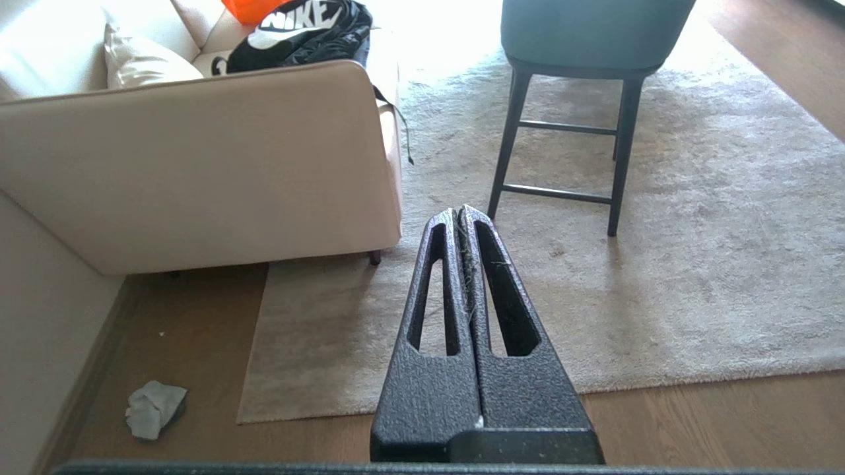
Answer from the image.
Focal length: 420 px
### Let me know whether the cloth near (153, 407) exceeds 200 mm in width. (yes/no)
no

